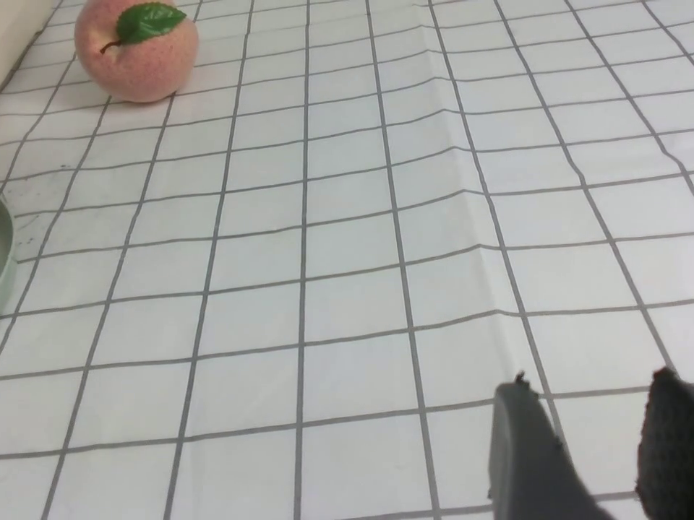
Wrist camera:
Could you figure out which of the checkered table at (362, 217) and point (53, 184) is farther away?
=> point (53, 184)
In this photo, does point (71, 294) lie less than 70 cm from the point the shot was taken from?
=> yes
what is distance of point (564, 156) to the camera
Measure in cm. Roughly is fine.
=> 34
between point (203, 144) and point (468, 435) which is further from camera
=> point (203, 144)
how far away is point (382, 388) from the camera in this shot
Measure in cm. Roughly is fine.
=> 25
Find the depth of point (640, 315). Measure in cm. Roughly is fine.
=> 26
